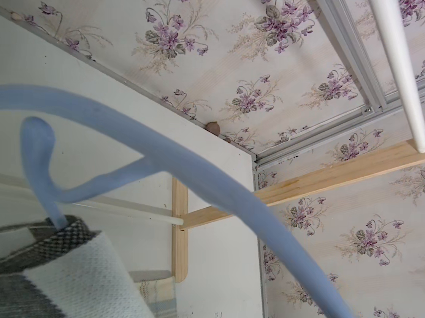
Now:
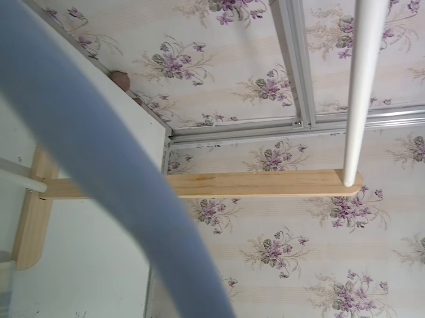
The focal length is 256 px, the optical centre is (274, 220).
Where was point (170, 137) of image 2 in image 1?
[256, 161]
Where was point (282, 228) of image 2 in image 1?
[372, 216]
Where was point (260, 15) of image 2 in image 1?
[310, 30]
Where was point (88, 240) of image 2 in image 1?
[214, 256]
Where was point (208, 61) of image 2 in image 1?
[275, 87]
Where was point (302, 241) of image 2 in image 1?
[396, 225]
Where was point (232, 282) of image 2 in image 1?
[333, 277]
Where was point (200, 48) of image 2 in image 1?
[266, 79]
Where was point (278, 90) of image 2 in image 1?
[341, 87]
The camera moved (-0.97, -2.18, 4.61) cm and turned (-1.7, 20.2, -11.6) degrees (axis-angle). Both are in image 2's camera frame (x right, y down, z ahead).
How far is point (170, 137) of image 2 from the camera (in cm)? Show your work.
Match in image 1: (256, 161)
Lens distortion: small, but non-square pixels can throw off triangulation
Depth by eye ≈ 76.1 cm
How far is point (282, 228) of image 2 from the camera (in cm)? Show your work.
Match in image 1: (372, 216)
Lens distortion: small
Without the rotation = (372, 216) rotated by (1.7, -20.2, 11.6) degrees = (278, 219)
Parallax in y = 219 − 228 = -9 px, too small to triangulate
Depth by eye ≈ 67.8 cm
